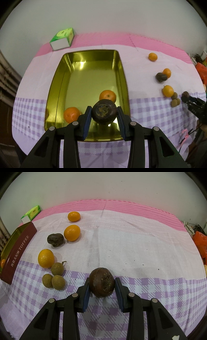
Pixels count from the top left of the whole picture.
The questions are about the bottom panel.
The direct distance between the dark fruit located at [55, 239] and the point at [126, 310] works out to 17.7 cm.
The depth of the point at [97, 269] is 11.0 cm.
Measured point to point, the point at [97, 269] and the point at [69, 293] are 6.4 cm apart.
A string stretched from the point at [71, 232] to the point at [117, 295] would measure 14.8 cm.
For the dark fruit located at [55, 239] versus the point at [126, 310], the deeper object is the dark fruit located at [55, 239].
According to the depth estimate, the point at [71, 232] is 15.4 cm from the camera.
